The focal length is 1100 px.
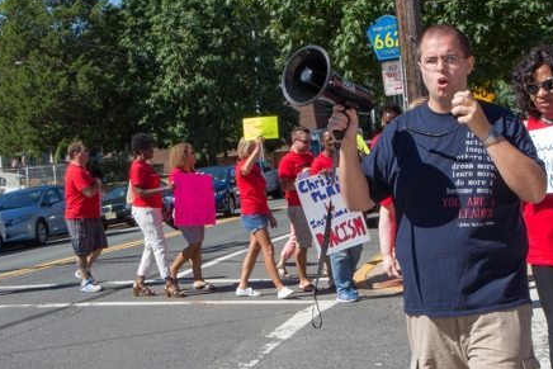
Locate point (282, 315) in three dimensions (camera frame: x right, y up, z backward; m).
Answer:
(0.06, -1.27, -10.69)

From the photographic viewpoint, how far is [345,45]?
26036 millimetres

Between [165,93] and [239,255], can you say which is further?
[165,93]

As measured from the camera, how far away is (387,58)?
16.6 m

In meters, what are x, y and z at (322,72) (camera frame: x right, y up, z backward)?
(0.18, 0.43, -4.30)

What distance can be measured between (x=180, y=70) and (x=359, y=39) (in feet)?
91.8

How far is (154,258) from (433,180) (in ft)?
30.9

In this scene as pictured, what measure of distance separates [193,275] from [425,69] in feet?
32.9

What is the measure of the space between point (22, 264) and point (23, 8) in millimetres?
35823

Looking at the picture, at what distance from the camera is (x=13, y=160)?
5504 centimetres

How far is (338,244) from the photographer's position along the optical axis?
11.0 metres

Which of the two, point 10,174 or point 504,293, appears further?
point 10,174

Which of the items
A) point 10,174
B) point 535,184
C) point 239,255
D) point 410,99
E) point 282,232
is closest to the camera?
point 535,184

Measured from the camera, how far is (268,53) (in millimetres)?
56517

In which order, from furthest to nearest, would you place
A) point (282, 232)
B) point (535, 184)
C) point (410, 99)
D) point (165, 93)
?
1. point (165, 93)
2. point (282, 232)
3. point (410, 99)
4. point (535, 184)

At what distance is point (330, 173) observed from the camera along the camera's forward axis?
11.4 m

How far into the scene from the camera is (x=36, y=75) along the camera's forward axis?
169ft

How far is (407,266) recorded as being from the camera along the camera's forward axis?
4142 mm

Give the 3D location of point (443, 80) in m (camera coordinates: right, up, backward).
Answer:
(0.60, 0.37, -4.03)

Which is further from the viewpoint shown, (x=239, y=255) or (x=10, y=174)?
(x=10, y=174)

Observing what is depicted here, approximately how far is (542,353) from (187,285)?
21.8 feet

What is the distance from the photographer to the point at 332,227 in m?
10.9

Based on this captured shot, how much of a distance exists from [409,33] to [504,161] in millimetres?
9303
